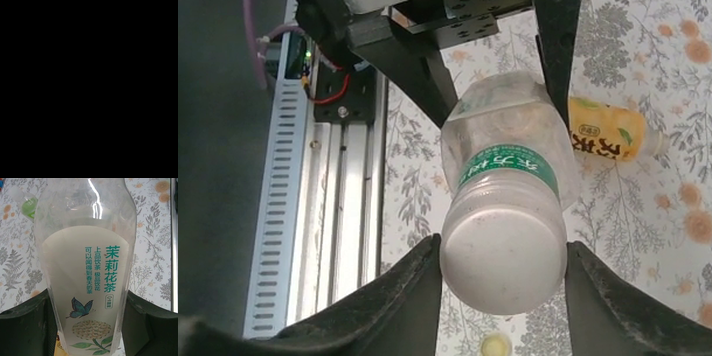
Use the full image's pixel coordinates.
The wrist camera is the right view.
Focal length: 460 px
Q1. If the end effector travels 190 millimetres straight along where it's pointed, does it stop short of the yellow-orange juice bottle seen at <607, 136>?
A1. Yes

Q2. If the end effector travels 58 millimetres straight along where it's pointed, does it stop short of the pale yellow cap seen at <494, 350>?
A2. Yes

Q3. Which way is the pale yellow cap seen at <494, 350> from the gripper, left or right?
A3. Left

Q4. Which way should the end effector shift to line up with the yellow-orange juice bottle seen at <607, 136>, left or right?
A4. Right

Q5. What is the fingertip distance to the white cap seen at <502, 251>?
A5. Around 1.4 centimetres

